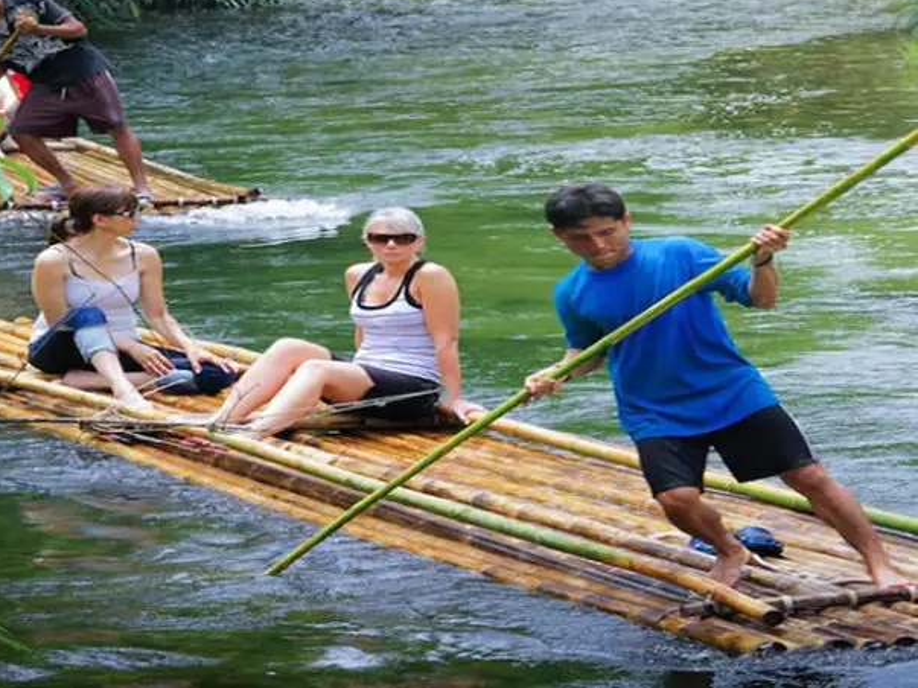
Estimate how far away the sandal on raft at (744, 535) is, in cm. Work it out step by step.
Endpoints: (689, 540), (782, 544)
True span ≈ 24.4 cm
Span in the image = sqrt((782 - 689)^2 + (544 - 540)^2) = 93 px
Focal length ≈ 4160 px
Depth = focal length * true span / span in the image = 4160 * 24.4 / 93 = 1091.4 cm
